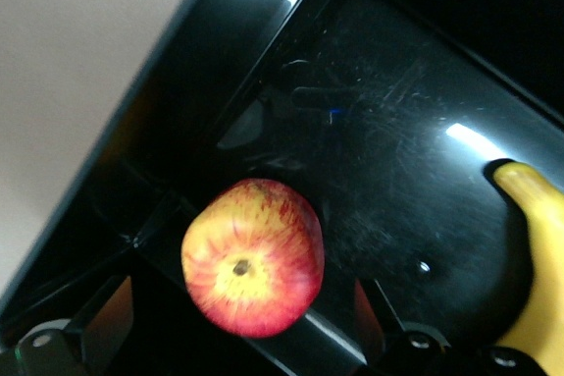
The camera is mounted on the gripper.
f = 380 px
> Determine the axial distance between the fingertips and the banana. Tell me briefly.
Approximately 2.0 cm.
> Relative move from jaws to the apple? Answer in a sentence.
Move the gripper 0.4 cm to the right, 2.1 cm up and 0.3 cm forward.
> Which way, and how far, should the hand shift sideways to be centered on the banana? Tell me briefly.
Something like 14.7 cm to the right.
